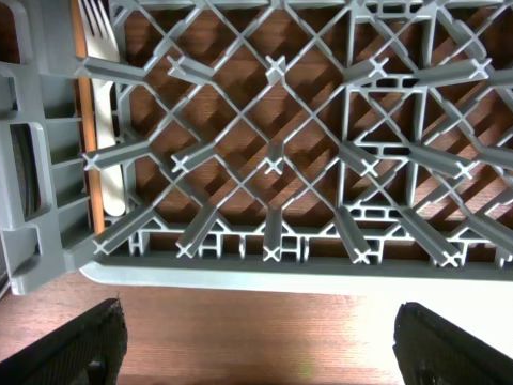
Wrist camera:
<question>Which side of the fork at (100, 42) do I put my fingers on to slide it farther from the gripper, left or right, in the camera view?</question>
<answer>Right.</answer>
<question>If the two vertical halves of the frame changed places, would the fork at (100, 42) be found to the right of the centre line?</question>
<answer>Yes.</answer>
